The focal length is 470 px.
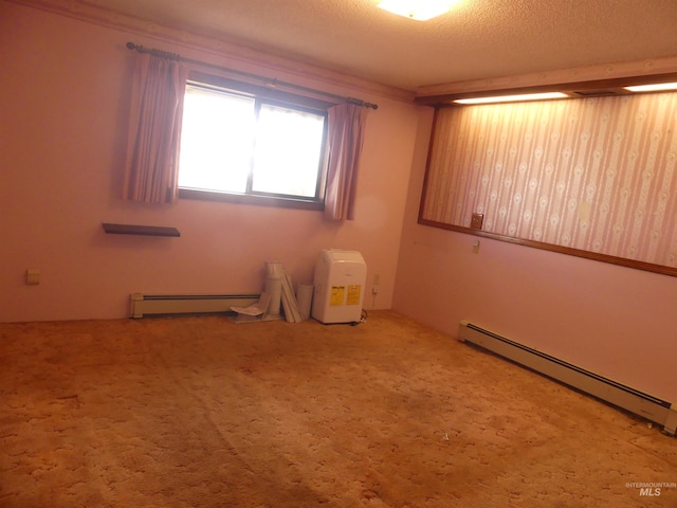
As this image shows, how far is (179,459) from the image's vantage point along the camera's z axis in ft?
7.18

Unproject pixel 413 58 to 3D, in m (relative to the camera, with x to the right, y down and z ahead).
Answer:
(0.61, -1.61, 3.89)

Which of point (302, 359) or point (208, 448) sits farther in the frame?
point (302, 359)

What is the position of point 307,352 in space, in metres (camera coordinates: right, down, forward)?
(-0.25, 0.79, 3.78)

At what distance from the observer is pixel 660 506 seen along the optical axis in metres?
2.32

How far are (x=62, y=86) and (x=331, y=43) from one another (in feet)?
6.81

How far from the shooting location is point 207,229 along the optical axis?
428cm

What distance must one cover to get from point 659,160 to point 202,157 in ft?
11.8

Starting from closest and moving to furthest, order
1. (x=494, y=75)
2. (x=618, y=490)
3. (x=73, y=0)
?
(x=618, y=490) < (x=73, y=0) < (x=494, y=75)

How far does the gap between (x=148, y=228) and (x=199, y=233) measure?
0.44m

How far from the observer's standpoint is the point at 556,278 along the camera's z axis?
3.89 meters

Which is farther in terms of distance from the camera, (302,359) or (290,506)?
(302,359)

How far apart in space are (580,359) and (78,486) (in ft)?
11.4

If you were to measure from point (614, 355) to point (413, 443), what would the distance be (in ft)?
6.21

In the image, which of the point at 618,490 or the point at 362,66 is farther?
the point at 362,66

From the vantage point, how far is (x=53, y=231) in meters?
3.68

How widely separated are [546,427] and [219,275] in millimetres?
2945

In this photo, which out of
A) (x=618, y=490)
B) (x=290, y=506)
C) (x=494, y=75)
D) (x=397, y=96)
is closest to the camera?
(x=290, y=506)

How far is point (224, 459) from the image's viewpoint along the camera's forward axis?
2.23m

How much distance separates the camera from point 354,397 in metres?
3.09

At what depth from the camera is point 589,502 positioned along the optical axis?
2285 millimetres

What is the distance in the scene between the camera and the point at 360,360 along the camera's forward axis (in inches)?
148

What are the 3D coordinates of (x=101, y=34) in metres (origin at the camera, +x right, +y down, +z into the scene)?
(-1.82, -1.68, 3.63)
